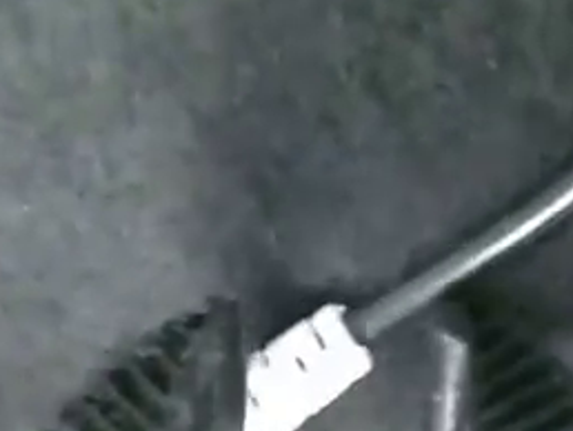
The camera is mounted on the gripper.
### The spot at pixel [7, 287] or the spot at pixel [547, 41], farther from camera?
The spot at pixel [7, 287] is further away.

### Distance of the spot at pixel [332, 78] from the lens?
4.4 inches, roughly.

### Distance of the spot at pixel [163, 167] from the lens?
About 4.7 inches from the camera.

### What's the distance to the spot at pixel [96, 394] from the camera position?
Roughly 4.3 inches from the viewpoint.

